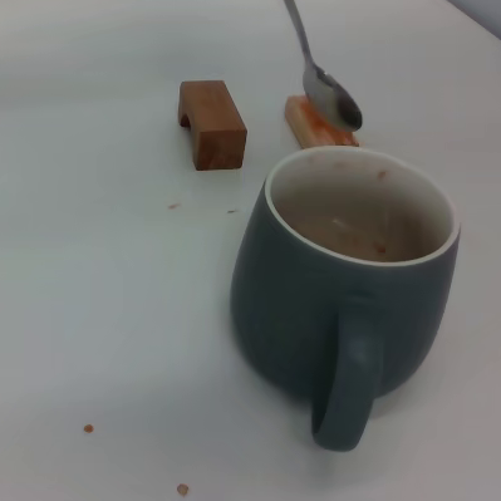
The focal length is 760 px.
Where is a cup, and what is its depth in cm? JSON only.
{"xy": [335, 325], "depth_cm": 30.2}
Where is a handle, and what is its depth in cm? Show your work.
Location: (349, 382)
Endpoints: (330, 448), (369, 314)
Size in the image = √((369 - 330)² + (448 - 314)²) = 140 px
Actual size ≈ 5.4 cm
Distance = focal length × actual size / size in the image = 760 × 5.4 / 140 = 29.3 cm
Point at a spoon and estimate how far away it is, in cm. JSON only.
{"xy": [338, 108], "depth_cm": 46.9}
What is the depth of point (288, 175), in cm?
34.2
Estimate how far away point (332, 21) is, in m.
0.65
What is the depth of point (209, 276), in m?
0.40
